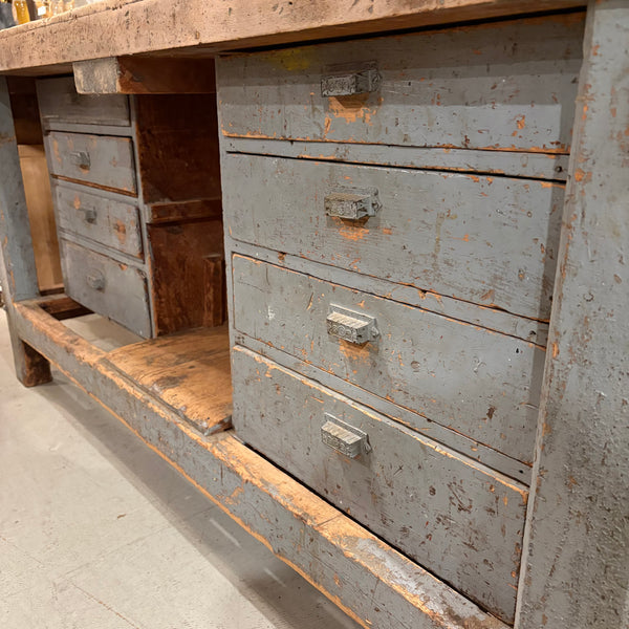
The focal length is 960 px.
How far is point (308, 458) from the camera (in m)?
1.389
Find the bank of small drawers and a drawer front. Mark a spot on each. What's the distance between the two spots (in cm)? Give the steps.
Bank of small drawers: pixel (402, 275), depth ~ 116.2 cm
Drawer front: pixel (414, 89), depth ~ 108.6 cm
Offset across the image ~ 20.7 cm
Depth offset = 116.2 - 108.6 = 7.6 cm
Straight-line distance = sqrt(offset across the image**2 + depth offset**2) = sqrt(20.7**2 + 7.6**2) = 22.1 cm
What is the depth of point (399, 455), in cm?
122.9
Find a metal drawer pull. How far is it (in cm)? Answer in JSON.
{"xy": [350, 83], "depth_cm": 112.6}
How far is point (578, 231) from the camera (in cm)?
93.9
